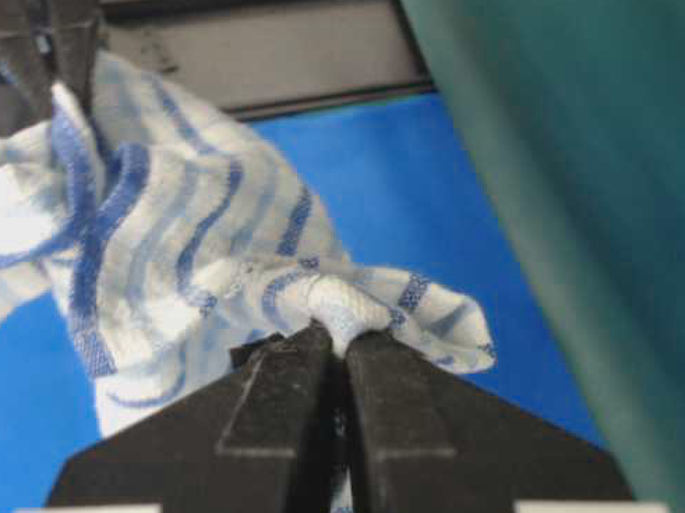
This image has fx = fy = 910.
What's the distance from my viewpoint to the spot at 528,133 in millimeters?
669 mm.
Please determine how far apart the spot at 507,264 and the spot at 581,117 are. (Unit: millimeters)
120 mm.
Where along the depth axis is the spot at 581,117, counting from the camera in millimeters?
617 mm.
Range to the spot at 555,290 in millimeters?
640 mm.
Measure the spot at 528,133 to the spot at 515,20, straight line. (Unit: millimeters)
82 mm.
The spot at 454,201 is how far from the camera in millimeters?
699 mm.
i need the depth for the spot at 515,20
(Unit: millimeters)
666 mm.
how far away is the spot at 454,201 from the spot at 583,300
(Unit: millimeters)
131 mm.
